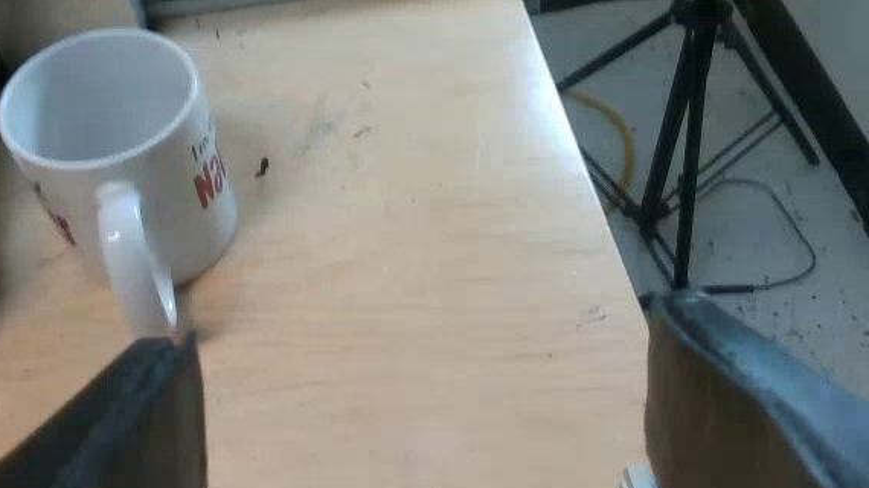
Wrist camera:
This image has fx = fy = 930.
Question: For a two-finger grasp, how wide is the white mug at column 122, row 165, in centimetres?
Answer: ~7.7cm

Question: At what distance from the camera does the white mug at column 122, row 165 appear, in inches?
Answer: ~14.4in

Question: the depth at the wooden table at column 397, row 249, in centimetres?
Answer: ~44.4cm

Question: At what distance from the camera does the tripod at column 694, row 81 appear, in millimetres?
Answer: ~1087mm

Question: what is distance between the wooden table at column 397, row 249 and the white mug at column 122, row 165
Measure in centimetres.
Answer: ~13.8cm

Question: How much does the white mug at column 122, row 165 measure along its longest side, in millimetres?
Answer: ~119mm

